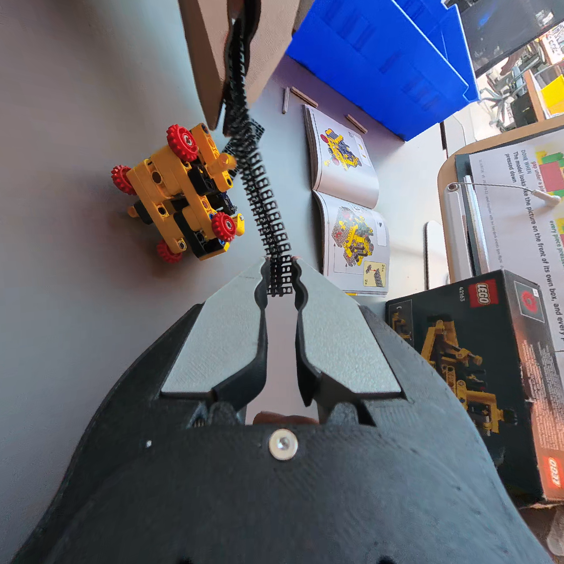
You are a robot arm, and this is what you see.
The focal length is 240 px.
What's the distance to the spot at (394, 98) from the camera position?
about 34 centimeters
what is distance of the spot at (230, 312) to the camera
about 9 centimeters
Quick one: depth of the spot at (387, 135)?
about 39 centimeters
